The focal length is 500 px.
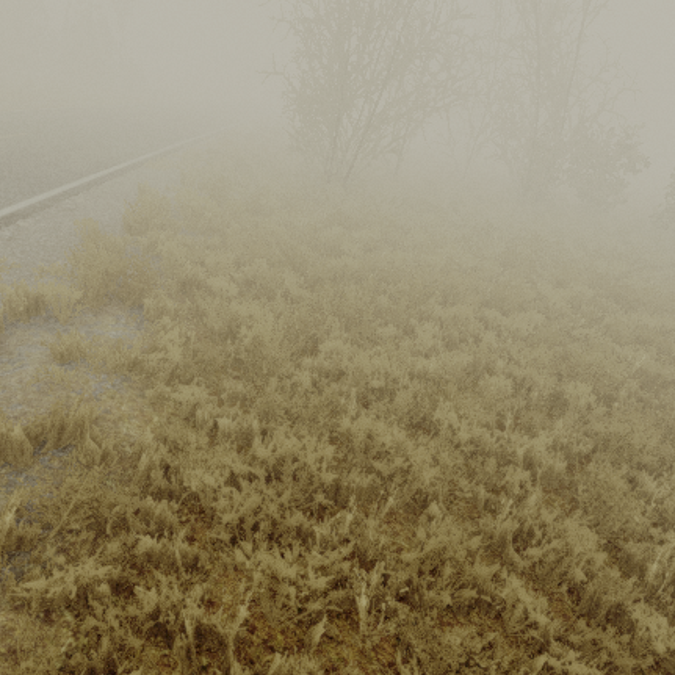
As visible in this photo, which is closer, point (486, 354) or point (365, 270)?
point (486, 354)

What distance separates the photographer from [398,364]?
6393 millimetres

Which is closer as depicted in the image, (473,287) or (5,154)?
(473,287)

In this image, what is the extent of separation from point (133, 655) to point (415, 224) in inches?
530

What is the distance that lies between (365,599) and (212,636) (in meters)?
1.05

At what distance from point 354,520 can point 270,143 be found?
2452 centimetres

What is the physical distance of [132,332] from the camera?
6369 mm

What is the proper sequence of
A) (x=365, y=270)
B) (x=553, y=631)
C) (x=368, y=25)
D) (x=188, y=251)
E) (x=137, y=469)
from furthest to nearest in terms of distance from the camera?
(x=368, y=25) → (x=365, y=270) → (x=188, y=251) → (x=137, y=469) → (x=553, y=631)

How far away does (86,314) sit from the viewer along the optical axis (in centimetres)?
653

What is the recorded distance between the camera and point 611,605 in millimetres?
3724

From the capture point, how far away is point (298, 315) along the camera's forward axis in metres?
6.60

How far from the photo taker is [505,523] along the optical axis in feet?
13.7

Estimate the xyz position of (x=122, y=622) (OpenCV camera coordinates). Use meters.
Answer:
(-1.29, 1.72, 2.93)

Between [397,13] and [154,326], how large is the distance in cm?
1378

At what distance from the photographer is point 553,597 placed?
157 inches

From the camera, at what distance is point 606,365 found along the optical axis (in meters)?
7.00

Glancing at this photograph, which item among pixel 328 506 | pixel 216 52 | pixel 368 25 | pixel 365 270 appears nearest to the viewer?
pixel 328 506

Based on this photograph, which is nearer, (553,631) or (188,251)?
(553,631)

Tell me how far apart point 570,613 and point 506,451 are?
172 cm

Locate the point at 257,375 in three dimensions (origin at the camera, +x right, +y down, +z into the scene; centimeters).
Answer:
(-98, 47, 610)

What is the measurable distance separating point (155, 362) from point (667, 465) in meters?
5.78
